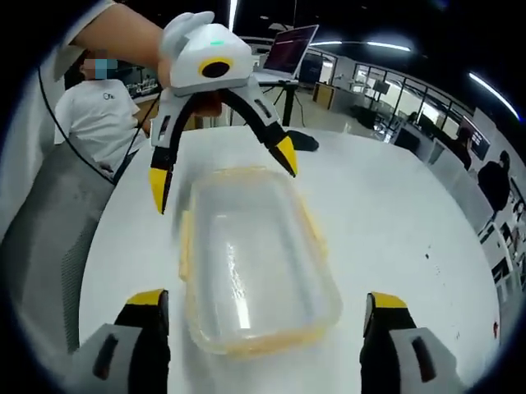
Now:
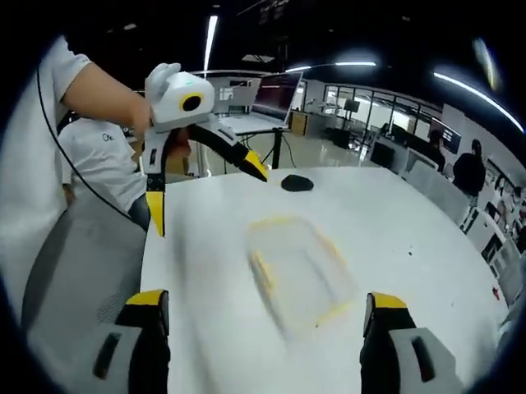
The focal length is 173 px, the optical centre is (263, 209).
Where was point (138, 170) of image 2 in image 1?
[139, 126]
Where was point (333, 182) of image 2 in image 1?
[344, 149]
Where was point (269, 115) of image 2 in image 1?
[280, 70]
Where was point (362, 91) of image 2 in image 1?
[393, 76]
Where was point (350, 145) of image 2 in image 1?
[375, 127]
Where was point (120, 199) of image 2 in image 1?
[113, 154]
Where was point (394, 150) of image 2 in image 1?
[419, 140]
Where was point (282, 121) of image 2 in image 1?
[291, 75]
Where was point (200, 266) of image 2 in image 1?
[149, 223]
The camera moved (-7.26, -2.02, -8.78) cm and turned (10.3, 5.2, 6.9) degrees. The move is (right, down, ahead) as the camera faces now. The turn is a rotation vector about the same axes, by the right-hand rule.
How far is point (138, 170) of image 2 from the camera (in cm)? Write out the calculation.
Same point in image 1: (139, 126)
Lens distortion: too large to triangulate
Depth: about 71.1 cm
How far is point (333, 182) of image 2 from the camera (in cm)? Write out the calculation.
Same point in image 1: (344, 149)
Lens distortion: too large to triangulate
Depth: about 59.0 cm
